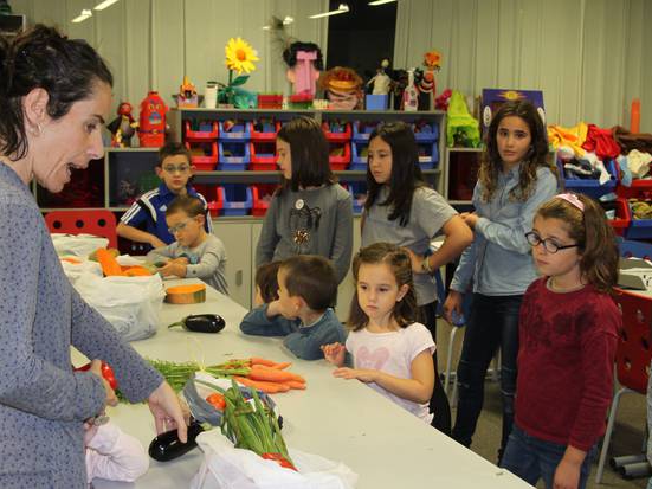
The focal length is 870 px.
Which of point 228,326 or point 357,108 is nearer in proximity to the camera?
point 228,326

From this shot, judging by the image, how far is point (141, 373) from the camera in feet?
4.82

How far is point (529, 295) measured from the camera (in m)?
2.34

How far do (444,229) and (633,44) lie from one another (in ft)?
17.4

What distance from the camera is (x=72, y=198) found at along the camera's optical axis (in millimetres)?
5861

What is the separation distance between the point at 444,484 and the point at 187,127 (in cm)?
480

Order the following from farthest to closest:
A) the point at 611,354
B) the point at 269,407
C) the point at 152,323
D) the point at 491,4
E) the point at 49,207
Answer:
1. the point at 491,4
2. the point at 49,207
3. the point at 152,323
4. the point at 611,354
5. the point at 269,407

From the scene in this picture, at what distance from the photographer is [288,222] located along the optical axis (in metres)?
3.49

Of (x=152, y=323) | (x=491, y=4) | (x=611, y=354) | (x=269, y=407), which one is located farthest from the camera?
(x=491, y=4)

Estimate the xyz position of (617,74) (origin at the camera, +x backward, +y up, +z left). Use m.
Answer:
(-7.56, 1.48, -2.53)

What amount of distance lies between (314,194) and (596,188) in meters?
3.76

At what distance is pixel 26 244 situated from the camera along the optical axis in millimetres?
1085

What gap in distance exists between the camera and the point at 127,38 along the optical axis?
6.27m

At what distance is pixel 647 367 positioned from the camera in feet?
10.4

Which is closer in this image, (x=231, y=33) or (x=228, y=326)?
(x=228, y=326)

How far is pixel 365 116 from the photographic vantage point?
6628 mm

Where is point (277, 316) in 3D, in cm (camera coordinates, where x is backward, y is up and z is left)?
(-257, -21, 14)

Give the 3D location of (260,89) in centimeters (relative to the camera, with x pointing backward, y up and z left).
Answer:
(-661, 118, 50)

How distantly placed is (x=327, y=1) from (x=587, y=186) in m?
2.43

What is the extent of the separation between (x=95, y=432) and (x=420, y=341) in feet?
3.41

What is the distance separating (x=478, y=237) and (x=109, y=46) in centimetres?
406

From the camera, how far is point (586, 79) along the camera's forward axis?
748cm

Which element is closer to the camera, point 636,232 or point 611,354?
point 611,354
